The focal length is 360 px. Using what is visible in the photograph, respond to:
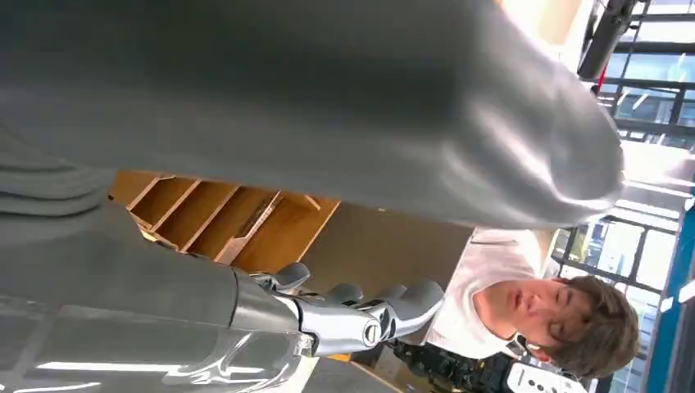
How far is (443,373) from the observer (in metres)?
1.902

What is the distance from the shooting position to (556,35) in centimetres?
56.6

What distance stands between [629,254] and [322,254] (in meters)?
5.144

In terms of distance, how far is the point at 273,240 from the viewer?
1.139 feet

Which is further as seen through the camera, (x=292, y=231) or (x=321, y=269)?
(x=321, y=269)

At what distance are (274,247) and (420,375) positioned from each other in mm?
1975

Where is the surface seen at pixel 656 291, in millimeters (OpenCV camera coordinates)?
(3621, 1087, 4128)

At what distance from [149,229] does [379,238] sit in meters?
0.290

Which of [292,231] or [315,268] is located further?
[315,268]

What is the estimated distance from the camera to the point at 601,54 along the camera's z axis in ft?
2.296

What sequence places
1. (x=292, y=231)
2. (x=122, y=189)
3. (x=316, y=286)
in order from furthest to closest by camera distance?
(x=316, y=286) → (x=292, y=231) → (x=122, y=189)

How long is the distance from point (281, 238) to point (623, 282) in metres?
5.264

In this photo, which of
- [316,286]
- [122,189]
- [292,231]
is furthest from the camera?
[316,286]

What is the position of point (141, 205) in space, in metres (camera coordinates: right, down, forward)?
(-0.156, 0.005, 0.266)

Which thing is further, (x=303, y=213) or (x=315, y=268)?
(x=315, y=268)

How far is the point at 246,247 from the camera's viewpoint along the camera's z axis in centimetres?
34.9

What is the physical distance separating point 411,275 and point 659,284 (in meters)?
5.264

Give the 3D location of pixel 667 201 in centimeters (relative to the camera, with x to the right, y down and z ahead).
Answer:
(387.2, 2.6, 425.5)

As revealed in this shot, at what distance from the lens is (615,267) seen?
14.095 feet

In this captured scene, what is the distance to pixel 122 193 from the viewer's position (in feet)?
0.819

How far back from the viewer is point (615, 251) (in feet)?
14.212

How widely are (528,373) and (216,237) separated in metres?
1.939

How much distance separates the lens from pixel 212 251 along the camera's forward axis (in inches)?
11.41
